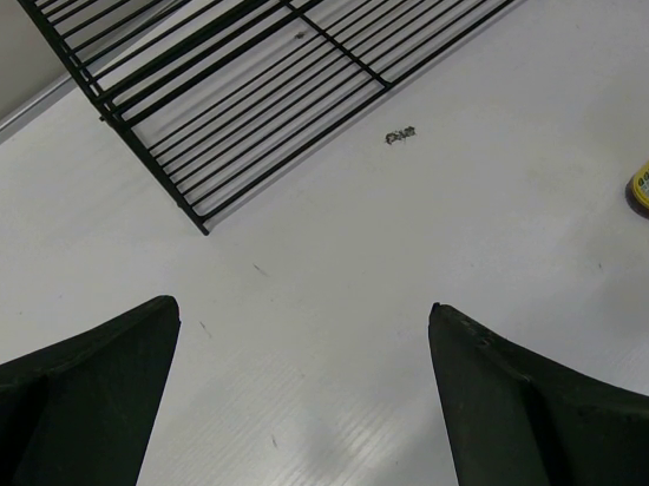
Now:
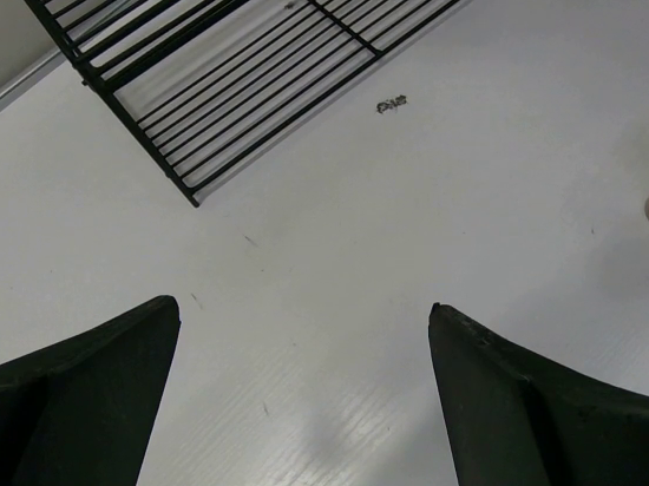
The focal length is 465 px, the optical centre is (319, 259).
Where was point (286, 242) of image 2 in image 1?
[295, 272]
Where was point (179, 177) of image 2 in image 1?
[190, 205]
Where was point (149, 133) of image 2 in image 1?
[160, 161]
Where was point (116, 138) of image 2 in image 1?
[126, 164]
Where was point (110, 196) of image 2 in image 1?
[120, 222]
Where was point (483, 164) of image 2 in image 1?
[491, 196]
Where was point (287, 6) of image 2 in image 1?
[297, 36]
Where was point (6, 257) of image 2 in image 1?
[15, 282]
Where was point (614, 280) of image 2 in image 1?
[622, 314]
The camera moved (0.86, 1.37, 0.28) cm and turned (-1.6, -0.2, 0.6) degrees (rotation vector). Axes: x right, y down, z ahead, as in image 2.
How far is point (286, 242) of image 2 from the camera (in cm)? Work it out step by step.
Match in image 1: (295, 272)
Lens distortion: small
Corrected for the turn = (295, 272) rotated by (1.6, 0.2, -0.6) degrees = (297, 259)
Shift in y = 259 - 242 = 17 px
Pixels from centre = 259 - 259 = 0 px
Depth = (focal length * move down - pixels from centre * move ahead) / shift = (465 * 1.37 - 0 * 0.28) / 17 = (637.05 - 0) / 17 = 637.05 / 17 = 37.5 cm
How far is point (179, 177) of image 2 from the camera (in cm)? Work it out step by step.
Match in image 1: (190, 205)
Lens distortion: small
Corrected for the turn = (190, 205) rotated by (1.6, 0.2, -0.6) degrees = (191, 193)
Shift in y = 193 - 177 = 16 px
Pixels from centre = 193 - 259 = -66 px
Depth = (focal length * move down - pixels from centre * move ahead) / shift = (465 * 1.37 - (-66) * 0.28) / 16 = (637.05 - (-18.48)) / 16 = 655.53 / 16 = 41.0 cm
